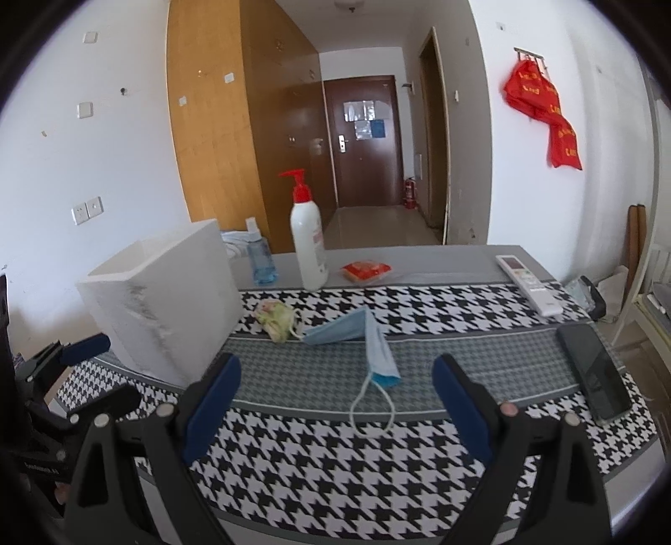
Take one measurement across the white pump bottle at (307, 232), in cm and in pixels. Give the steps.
Physical span ~ 19.8 cm
Endpoints: (297, 169), (316, 290)
Span in the image = sqrt((316 - 297)**2 + (290 - 169)**2) = 122 px
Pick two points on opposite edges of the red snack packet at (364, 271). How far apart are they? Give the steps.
Physical span ~ 8.2 cm
Endpoints: (343, 272), (390, 270)
Span in the image = sqrt((390 - 343)**2 + (272 - 270)**2) = 47 px
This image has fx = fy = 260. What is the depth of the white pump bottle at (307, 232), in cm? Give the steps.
Depth = focal length * physical span / span in the image = 260 * 19.8 / 122 = 42.2 cm
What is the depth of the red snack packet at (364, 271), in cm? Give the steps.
Depth = focal length * physical span / span in the image = 260 * 8.2 / 47 = 45.4 cm
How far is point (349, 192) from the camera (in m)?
3.723
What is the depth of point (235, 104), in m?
1.103
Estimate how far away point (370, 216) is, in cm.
331.1
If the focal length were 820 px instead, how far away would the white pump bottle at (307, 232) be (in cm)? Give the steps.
Depth = focal length * physical span / span in the image = 820 * 19.8 / 122 = 133.1 cm
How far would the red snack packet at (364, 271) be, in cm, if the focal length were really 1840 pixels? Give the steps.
Depth = focal length * physical span / span in the image = 1840 * 8.2 / 47 = 321.0 cm
